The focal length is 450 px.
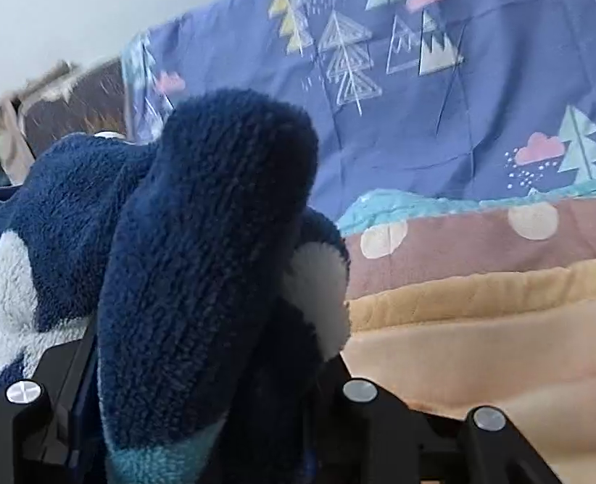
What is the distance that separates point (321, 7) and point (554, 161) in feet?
1.623

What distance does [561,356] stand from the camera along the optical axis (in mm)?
355

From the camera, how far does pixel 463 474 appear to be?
0.244ft

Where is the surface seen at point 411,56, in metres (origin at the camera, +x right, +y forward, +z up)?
(0.210, 0.710, 0.310)

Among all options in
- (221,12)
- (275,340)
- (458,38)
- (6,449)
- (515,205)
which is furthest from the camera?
(221,12)

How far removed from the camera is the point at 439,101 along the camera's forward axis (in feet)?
2.332

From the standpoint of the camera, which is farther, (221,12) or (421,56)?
(221,12)

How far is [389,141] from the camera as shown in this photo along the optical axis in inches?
30.11

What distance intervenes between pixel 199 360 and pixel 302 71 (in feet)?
2.622

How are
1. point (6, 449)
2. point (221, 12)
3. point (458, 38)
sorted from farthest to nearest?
1. point (221, 12)
2. point (458, 38)
3. point (6, 449)

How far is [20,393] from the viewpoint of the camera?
7.1 centimetres

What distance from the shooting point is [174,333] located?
2.81 inches

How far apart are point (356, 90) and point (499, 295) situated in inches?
19.10

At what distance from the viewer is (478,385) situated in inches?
14.60

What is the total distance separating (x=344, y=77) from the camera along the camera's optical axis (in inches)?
30.17

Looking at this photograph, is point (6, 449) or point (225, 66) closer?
point (6, 449)

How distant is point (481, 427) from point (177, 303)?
0.206ft

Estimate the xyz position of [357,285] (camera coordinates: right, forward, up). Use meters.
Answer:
(0.073, 0.533, -0.052)

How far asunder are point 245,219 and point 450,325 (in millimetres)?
398

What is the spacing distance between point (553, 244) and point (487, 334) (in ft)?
0.480

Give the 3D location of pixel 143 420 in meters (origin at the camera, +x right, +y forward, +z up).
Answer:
(-0.026, 0.072, -0.033)

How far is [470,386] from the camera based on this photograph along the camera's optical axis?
1.229 feet

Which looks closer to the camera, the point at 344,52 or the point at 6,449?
the point at 6,449
